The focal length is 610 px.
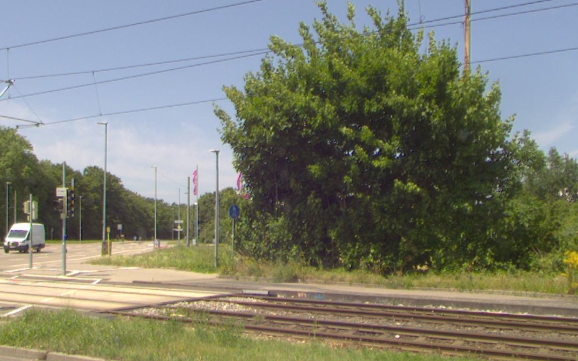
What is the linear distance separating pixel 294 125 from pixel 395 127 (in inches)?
163

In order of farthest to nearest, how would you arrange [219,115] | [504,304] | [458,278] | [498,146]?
[219,115], [498,146], [458,278], [504,304]

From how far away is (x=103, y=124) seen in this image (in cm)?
3952

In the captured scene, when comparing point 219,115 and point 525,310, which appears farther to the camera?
point 219,115

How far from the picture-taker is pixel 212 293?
1814 cm

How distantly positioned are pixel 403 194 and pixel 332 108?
4048 millimetres

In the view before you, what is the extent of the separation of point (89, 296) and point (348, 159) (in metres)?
11.2

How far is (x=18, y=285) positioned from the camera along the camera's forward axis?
19.5m

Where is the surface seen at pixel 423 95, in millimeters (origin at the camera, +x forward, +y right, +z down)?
(22016, 4612, -2791)

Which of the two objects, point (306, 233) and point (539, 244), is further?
point (306, 233)

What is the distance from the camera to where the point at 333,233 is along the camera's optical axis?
2502 centimetres

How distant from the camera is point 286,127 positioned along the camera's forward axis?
23.8 m

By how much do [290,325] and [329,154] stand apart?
14.1 meters

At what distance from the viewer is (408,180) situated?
77.6 feet

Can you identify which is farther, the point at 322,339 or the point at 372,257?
the point at 372,257

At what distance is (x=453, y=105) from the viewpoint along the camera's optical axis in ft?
69.2

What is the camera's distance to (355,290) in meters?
20.9

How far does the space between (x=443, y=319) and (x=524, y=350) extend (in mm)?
2815

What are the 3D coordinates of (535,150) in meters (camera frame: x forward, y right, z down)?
(23.63, 8.99, -1.00)

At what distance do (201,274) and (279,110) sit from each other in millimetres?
7750

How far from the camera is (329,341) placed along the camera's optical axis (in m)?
10.6

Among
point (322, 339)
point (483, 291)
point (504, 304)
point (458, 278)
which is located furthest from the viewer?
point (458, 278)

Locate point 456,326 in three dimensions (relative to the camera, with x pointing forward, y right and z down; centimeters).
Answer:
(1301, 347, 294)
